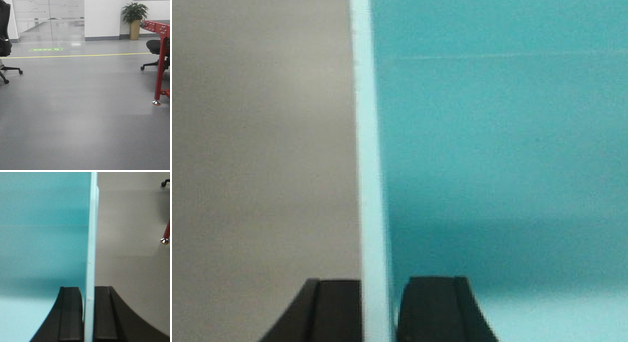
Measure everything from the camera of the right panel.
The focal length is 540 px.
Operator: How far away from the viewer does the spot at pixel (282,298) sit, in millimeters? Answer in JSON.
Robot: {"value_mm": 1230}
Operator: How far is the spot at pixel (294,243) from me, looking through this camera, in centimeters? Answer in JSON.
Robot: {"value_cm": 132.1}
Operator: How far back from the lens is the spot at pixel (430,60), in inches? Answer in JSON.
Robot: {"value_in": 9.5}
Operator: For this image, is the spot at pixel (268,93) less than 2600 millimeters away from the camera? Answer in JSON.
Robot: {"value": true}
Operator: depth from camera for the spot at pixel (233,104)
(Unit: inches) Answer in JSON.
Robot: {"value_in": 61.6}
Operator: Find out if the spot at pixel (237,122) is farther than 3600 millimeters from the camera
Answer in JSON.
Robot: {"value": false}
